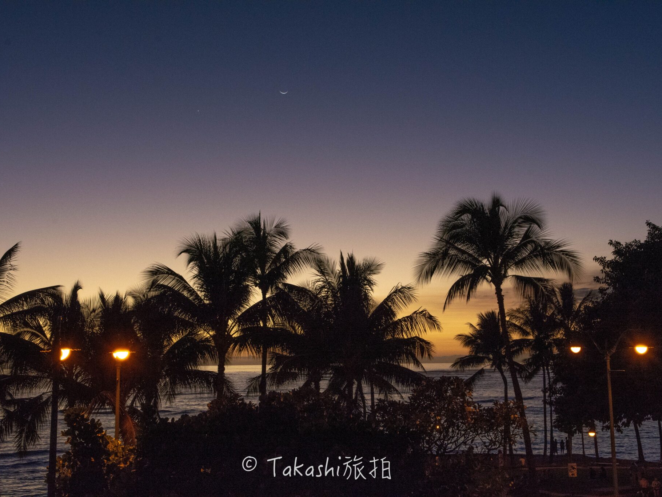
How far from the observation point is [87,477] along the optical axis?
39.4 feet

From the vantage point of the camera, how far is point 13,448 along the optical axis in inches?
2730

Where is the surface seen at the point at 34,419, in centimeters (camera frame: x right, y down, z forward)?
(-1215, 699, 2343)

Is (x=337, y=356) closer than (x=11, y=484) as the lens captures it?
Yes

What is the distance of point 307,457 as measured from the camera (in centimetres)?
1141

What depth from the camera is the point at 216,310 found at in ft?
78.3

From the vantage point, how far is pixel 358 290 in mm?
25317

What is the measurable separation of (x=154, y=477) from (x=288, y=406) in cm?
301

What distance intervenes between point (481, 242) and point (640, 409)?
9.06m

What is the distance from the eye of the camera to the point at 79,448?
40.2 ft

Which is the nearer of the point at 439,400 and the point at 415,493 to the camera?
the point at 415,493

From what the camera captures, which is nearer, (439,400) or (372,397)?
(439,400)

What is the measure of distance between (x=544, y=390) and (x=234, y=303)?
22498 mm

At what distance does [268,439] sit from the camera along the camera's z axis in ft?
38.6

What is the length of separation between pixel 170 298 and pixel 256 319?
3.69 metres

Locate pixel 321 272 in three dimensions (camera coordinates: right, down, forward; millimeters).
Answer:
(-442, 1150, 27247)

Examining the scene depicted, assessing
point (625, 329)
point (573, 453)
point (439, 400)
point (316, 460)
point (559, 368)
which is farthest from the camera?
point (573, 453)

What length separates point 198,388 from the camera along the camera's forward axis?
25506mm

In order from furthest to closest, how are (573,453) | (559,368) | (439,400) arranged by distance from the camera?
(573,453) > (559,368) > (439,400)

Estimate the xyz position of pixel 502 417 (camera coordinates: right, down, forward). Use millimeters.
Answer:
(5034, 4961, 17141)

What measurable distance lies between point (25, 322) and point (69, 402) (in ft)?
18.0

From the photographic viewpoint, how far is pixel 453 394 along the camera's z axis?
17.2 metres

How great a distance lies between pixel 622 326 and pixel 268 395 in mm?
16761
